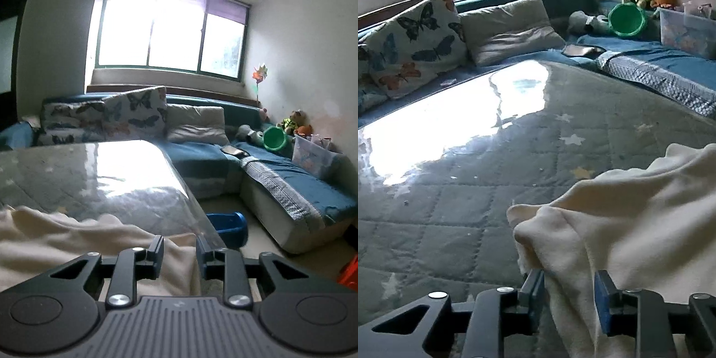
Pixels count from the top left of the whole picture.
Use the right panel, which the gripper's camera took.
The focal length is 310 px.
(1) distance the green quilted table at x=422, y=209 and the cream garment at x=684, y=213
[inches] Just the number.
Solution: 8.9
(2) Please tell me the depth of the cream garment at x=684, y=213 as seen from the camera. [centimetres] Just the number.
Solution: 21.0
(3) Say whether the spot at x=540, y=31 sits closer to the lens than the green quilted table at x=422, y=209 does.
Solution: No
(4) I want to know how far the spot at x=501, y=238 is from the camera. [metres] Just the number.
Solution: 0.243
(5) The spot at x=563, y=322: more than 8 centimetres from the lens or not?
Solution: Yes
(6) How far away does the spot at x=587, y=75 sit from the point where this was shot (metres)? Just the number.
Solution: 0.498
